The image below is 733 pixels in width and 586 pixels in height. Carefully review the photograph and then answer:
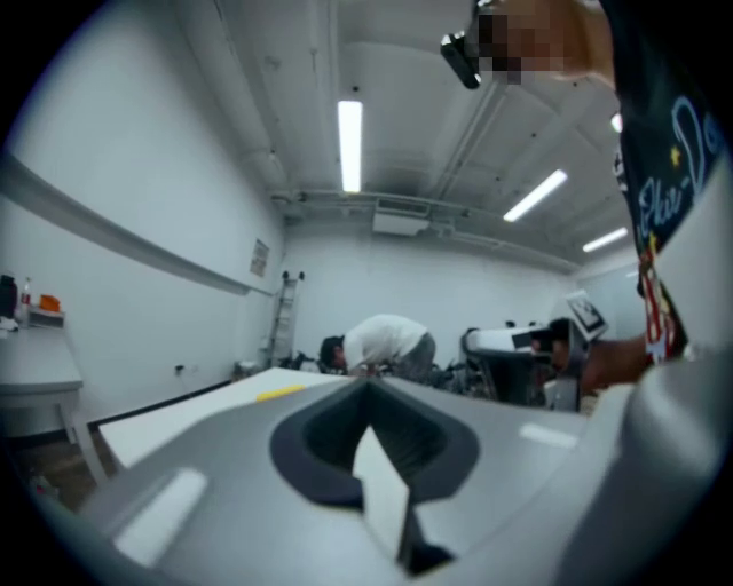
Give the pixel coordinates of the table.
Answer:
[184, 418]

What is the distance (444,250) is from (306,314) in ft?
10.686

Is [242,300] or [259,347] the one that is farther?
[259,347]

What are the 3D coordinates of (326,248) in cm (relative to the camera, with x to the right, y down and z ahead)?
(-87.6, -91.5, 347.4)

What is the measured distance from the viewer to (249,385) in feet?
1.962

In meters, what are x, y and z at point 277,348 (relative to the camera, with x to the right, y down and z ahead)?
(-1.734, 1.060, 2.976)

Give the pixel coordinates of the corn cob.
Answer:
(282, 394)

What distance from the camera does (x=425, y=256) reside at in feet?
11.769

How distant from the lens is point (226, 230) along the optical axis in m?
1.726

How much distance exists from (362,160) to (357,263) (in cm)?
188.6

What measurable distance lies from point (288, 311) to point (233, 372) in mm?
1450

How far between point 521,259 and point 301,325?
574.1cm

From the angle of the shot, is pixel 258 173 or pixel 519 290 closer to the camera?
pixel 258 173

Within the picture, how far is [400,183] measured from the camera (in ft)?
9.441

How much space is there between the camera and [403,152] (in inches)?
86.97

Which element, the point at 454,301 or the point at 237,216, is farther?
the point at 454,301

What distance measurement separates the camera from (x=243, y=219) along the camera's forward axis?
6.632 feet

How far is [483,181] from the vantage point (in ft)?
8.718

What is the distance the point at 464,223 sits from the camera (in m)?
3.504
